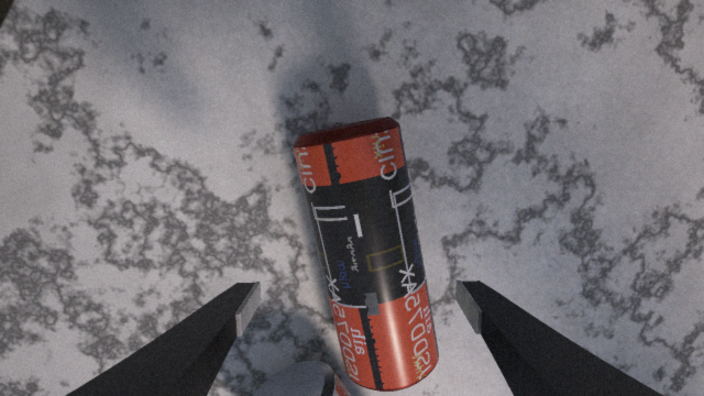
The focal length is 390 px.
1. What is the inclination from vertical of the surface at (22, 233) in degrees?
~90 degrees
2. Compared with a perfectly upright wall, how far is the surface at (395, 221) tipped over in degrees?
~62 degrees
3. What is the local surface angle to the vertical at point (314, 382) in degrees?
~0 degrees
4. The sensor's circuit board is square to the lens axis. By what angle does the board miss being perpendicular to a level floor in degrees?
~77 degrees
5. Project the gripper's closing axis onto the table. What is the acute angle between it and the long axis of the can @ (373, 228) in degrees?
~79 degrees
